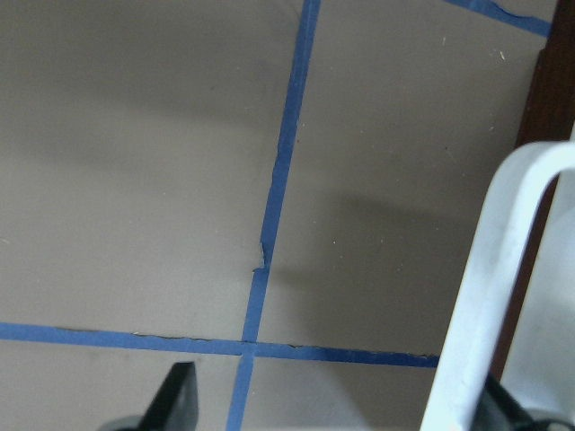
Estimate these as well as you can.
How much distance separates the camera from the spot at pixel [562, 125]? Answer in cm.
It's about 25cm away.

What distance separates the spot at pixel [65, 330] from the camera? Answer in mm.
Depth: 237mm.

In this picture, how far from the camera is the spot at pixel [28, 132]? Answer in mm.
214mm.

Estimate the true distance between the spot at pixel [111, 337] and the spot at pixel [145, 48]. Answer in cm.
approx 17cm

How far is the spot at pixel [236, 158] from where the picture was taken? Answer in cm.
Close to 24cm.

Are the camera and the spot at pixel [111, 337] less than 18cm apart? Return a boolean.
False

